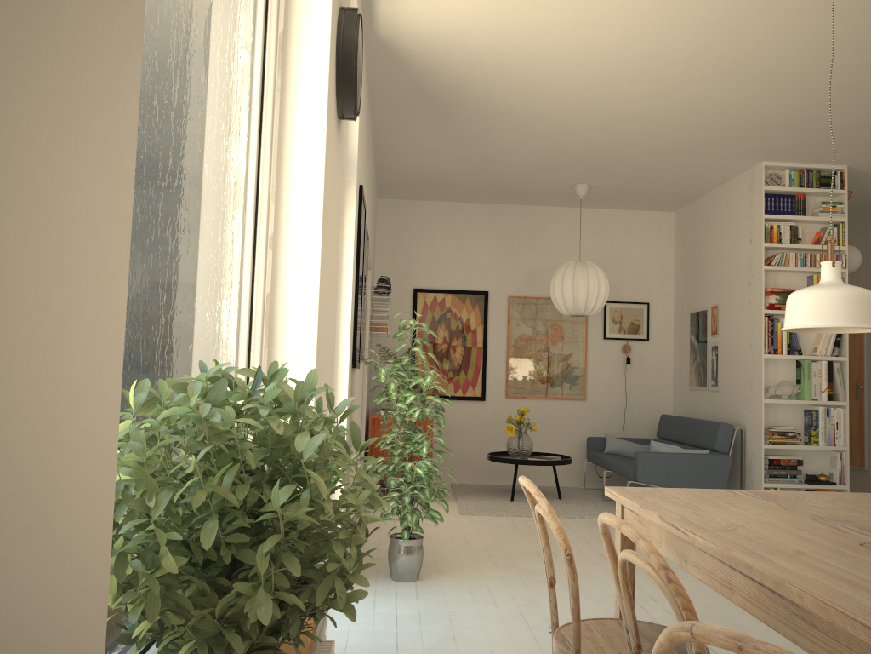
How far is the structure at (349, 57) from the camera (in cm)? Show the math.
Edge pixels: (349, 7), (349, 119)
Physical span ≈ 38.8 cm
Apparent span = 119 - 7 = 112 px
Focal length ≈ 750 px
Depth = focal length × physical span / apparent span = 750 × 38.8 / 112 = 259.8 cm
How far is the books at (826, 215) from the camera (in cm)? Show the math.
Edge pixels: (812, 214), (844, 215)
Physical span ≈ 26.8 cm
Apparent span = √((844 - 812)² + (215 - 214)²) = 32 px
Depth = focal length × physical span / apparent span = 750 × 26.8 / 32 = 628.1 cm
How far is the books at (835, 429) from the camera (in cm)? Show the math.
Edge pixels: (835, 407), (834, 446)
Physical span ≈ 31.0 cm
Apparent span = √((835 - 834)² + (446 - 407)²) = 39 px
Depth = focal length × physical span / apparent span = 750 × 31.0 / 39 = 596.2 cm
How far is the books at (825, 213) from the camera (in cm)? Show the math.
Edge pixels: (811, 212), (843, 213)
Physical span ≈ 26.8 cm
Apparent span = √((843 - 811)² + (213 - 212)²) = 32 px
Depth = focal length × physical span / apparent span = 750 × 26.8 / 32 = 628.1 cm
